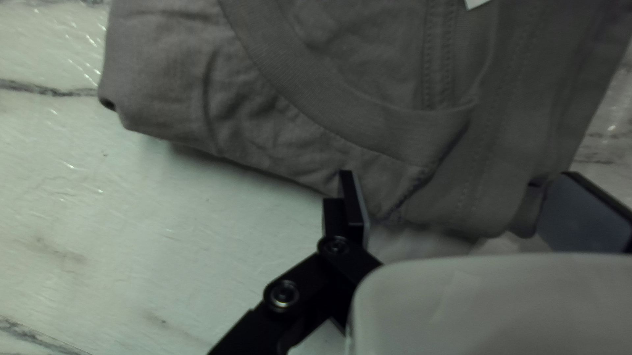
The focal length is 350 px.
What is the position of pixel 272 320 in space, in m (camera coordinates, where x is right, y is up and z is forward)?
(-0.010, -0.037, 0.089)

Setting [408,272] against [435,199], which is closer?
[408,272]

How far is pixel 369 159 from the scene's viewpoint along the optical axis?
14.9cm

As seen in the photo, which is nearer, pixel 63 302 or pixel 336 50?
pixel 336 50

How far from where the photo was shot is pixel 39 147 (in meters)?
0.177

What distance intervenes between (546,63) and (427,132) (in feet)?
0.202

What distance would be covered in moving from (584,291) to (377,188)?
90 mm

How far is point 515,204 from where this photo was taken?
6.17 inches

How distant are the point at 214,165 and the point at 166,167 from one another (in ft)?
0.081

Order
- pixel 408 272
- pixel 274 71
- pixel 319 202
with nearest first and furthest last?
pixel 408 272 < pixel 274 71 < pixel 319 202

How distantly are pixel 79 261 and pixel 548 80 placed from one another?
0.250 meters

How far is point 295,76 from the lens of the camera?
0.135 m

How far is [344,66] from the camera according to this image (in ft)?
0.457

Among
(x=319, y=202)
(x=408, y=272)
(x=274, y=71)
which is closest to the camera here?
(x=408, y=272)

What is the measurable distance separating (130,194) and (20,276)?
0.082 m

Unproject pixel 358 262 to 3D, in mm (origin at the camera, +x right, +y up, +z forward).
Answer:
(13, -23, 97)

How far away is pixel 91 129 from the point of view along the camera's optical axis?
0.572 ft

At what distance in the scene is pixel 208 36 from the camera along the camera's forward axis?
5.06 inches

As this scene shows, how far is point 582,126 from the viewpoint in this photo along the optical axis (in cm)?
16.4

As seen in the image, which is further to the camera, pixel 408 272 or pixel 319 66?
pixel 319 66

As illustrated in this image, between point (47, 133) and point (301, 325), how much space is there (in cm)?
16.5

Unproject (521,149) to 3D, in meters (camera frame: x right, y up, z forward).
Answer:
(0.093, 0.013, 0.153)

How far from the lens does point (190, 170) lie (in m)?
0.179
